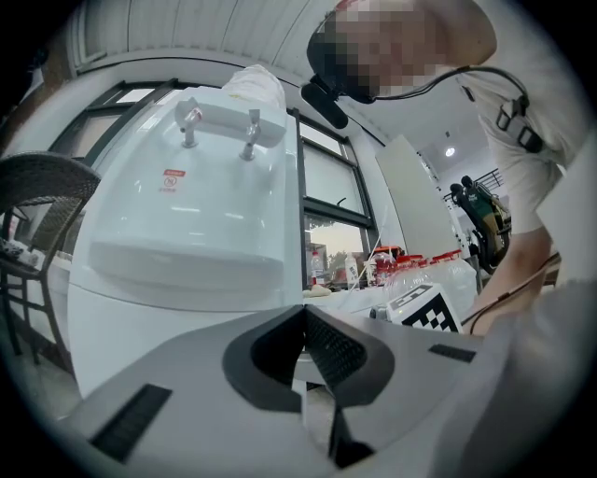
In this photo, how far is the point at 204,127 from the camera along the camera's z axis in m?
0.198

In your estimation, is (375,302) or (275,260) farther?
(375,302)

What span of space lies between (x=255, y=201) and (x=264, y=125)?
181 millimetres

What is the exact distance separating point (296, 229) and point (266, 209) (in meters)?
0.057

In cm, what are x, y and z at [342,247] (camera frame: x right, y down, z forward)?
(36.9, 8.4, 122.2)

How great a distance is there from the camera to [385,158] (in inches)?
52.06

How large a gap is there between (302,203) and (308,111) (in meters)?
1.553

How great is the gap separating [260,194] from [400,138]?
5.847 ft

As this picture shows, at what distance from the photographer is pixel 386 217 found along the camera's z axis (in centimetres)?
128.5

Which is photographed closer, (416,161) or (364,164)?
(416,161)

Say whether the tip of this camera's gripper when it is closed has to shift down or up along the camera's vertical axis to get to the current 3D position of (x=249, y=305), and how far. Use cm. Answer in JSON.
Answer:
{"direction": "down", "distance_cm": 2.3}

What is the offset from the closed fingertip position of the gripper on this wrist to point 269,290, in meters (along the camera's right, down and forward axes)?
(-0.046, 0.008, 0.047)

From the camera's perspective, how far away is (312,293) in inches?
23.16

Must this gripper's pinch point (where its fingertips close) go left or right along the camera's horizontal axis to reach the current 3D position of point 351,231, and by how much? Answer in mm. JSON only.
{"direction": "right", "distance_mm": 487}

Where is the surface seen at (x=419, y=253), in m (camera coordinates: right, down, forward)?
(0.992, 0.126, 0.980)

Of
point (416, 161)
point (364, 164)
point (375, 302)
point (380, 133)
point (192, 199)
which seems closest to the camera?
point (192, 199)

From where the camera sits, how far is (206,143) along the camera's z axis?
19.8 cm

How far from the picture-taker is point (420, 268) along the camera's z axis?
1.583ft

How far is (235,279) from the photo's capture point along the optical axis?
0.441 ft

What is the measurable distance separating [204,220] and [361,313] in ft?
2.419

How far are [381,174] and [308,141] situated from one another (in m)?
0.882

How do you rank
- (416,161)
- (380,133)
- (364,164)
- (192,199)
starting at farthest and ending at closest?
(380,133) → (364,164) → (416,161) → (192,199)

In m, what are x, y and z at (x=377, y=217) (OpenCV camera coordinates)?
(0.806, -0.227, 1.381)

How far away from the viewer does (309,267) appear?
34.24 inches

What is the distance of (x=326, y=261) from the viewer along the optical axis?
1083 millimetres

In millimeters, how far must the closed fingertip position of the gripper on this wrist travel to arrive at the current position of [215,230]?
148

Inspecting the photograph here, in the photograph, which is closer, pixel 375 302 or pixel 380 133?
pixel 375 302
